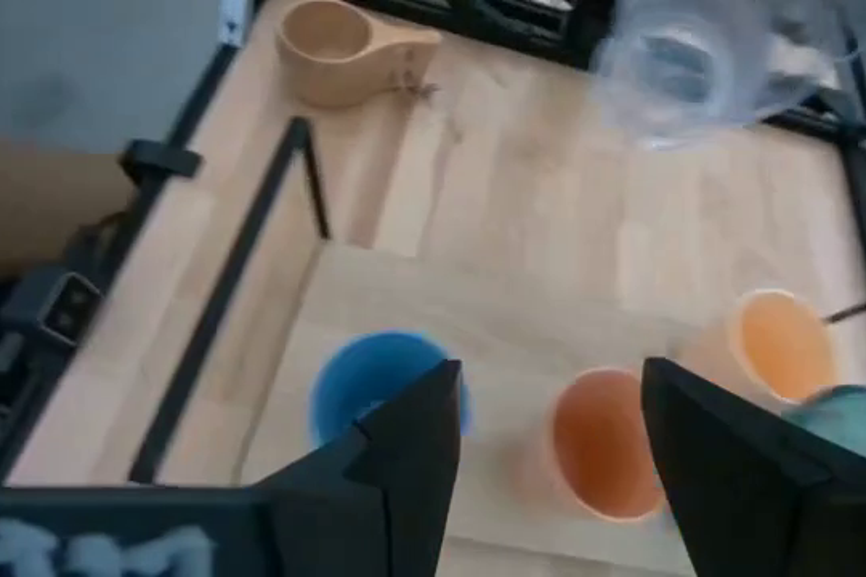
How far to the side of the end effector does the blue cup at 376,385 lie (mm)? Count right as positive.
-91

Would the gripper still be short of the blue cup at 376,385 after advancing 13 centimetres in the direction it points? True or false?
true

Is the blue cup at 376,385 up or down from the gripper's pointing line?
down

